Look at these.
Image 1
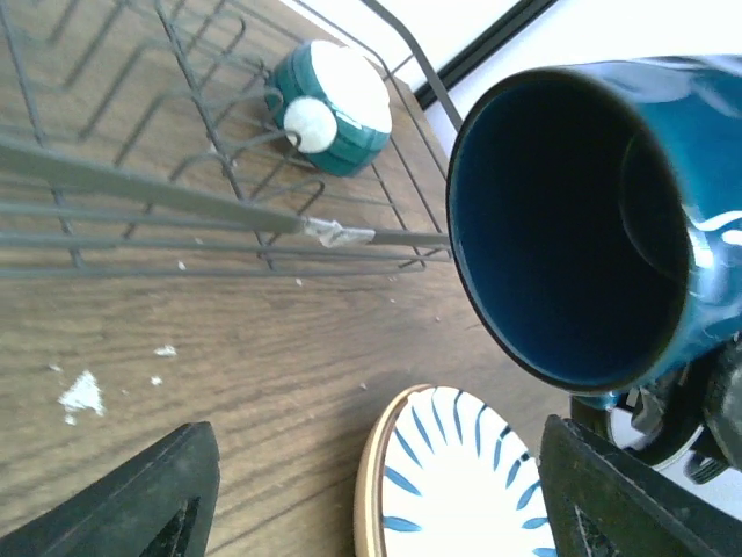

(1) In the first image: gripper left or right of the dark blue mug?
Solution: left
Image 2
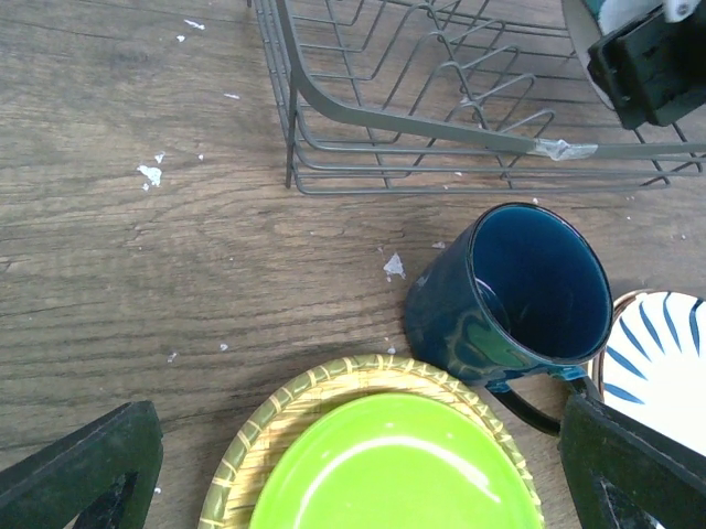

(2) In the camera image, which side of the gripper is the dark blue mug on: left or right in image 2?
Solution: right
